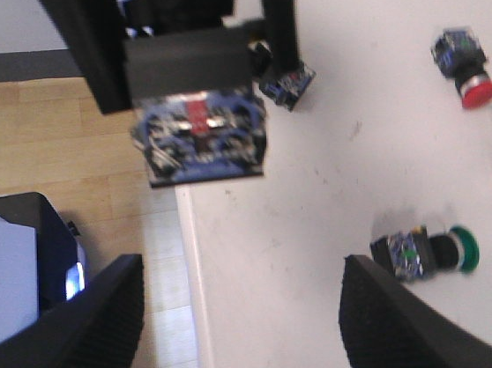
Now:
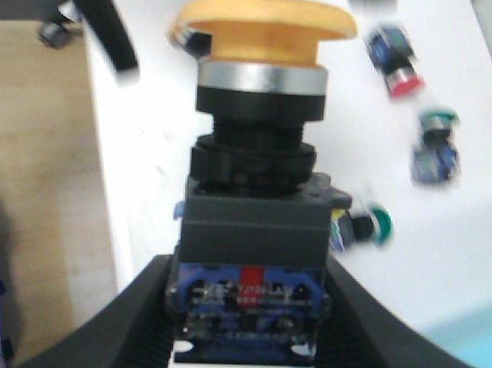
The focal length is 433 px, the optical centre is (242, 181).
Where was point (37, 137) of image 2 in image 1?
[126, 180]
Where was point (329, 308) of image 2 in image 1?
on the gripper
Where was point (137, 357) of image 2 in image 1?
on the gripper
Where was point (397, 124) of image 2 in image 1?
[475, 136]
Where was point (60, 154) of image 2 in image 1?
[146, 194]
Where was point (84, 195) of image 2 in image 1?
[167, 232]
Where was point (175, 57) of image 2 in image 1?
hidden
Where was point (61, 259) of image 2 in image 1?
[147, 294]
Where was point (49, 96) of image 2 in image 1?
hidden
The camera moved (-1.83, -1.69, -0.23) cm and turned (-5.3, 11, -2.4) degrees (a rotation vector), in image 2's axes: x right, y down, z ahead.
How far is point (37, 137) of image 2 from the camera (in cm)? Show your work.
Same point in image 1: (126, 180)
Lens distortion: small
Without the rotation = (126, 180) rotated by (5.3, -11, 2.4) degrees = (31, 131)
Shift in x = 31 - 37 = -6 px, too small to triangulate
Depth by eye: about 105.8 cm
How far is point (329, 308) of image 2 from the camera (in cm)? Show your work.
Same point in image 1: it moves with the camera, so can't triangulate
Depth by eye: about 9.4 cm
